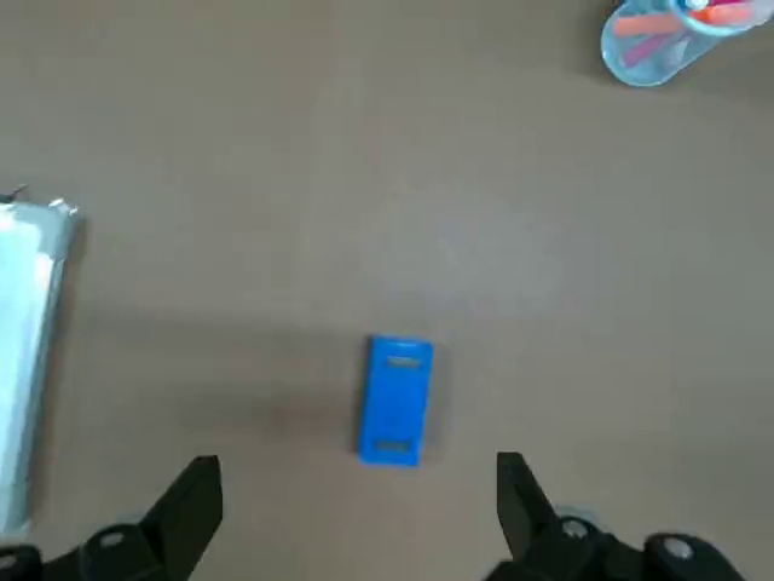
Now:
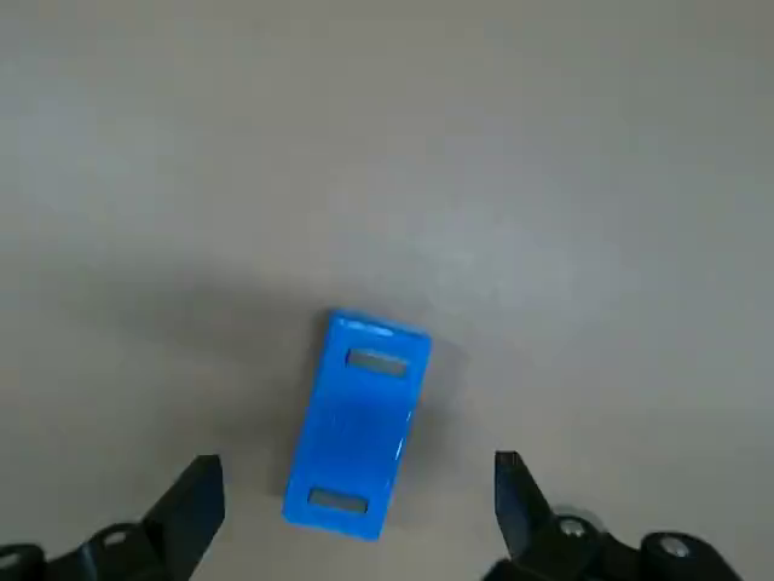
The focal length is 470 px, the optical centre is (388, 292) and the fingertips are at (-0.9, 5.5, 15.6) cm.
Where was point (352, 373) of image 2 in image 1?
[389, 371]
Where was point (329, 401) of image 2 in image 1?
[377, 390]
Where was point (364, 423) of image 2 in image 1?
[400, 399]
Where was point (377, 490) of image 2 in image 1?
[413, 437]
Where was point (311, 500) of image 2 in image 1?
[375, 447]
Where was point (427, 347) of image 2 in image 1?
[431, 352]
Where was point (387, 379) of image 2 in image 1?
[410, 372]
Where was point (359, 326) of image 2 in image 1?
[389, 343]
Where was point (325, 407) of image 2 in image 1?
[376, 394]
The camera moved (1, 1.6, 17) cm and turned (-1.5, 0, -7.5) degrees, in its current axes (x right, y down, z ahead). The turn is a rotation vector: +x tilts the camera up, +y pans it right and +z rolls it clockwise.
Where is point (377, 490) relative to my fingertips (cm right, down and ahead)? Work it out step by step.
Same point in image 1: (413, 437)
Lens distortion: small
With the camera's turn undone = (413, 437) rotated by (1.5, 0, 7.5) degrees = (395, 426)
Parallax in y = 426 - 490 = -64 px
Pixels from centre = 426 - 292 = 134 px
Depth = (focal length * move down - pixels from centre * move ahead) / parallax = (470 * 1.6 - 134 * 17) / (-64) = (752 - 2278) / (-64) = -1526 / (-64) = 23.8 cm
Right of the camera = (x - centre x) * depth / focal length = (377 - 388) * 23.8 / 470 = -0.6 cm
Down from the camera = (y - centre y) * depth / focal length = (490 - 292) * 23.8 / 470 = 10.0 cm
From the fingertips = (right, down, depth) - fingertips = (-0.6, 10.0, 23.8) - (-0.9, 5.5, 15.6) = (0.3, 4.5, 8.2) cm
Would closing now pinch that exact spot? no
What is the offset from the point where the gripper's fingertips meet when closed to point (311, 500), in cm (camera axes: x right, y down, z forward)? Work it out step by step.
Same point in image 1: (375, 447)
Lens distortion: small
With the camera's turn undone = (375, 447) rotated by (1.5, 0, 7.5) degrees = (356, 431)
Parallax in y = 431 - 500 = -69 px
Pixels from centre = 431 - 292 = 139 px
Depth = (focal length * move down - pixels from centre * move ahead) / parallax = (470 * 1.6 - 139 * 17) / (-69) = (752 - 2363) / (-69) = -1611 / (-69) = 23.3 cm
Right of the camera = (x - centre x) * depth / focal length = (311 - 388) * 23.3 / 470 = -3.8 cm
Down from the camera = (y - centre y) * depth / focal length = (500 - 292) * 23.3 / 470 = 10.3 cm
From the fingertips = (right, down, depth) - fingertips = (-3.8, 10.3, 23.3) - (-0.9, 5.5, 15.6) = (-2.9, 4.8, 7.7) cm
Would closing now pinch that exact spot? no
